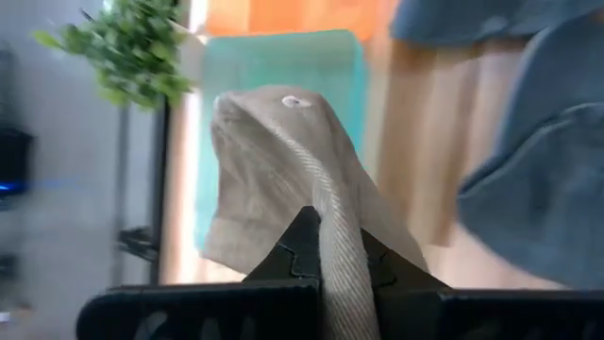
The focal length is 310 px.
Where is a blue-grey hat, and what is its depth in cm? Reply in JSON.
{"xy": [531, 196], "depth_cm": 26.6}
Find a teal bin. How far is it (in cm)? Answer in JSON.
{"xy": [309, 60], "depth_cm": 36.7}
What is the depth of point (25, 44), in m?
2.116
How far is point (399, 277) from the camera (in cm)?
6.2
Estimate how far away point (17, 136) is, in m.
2.250
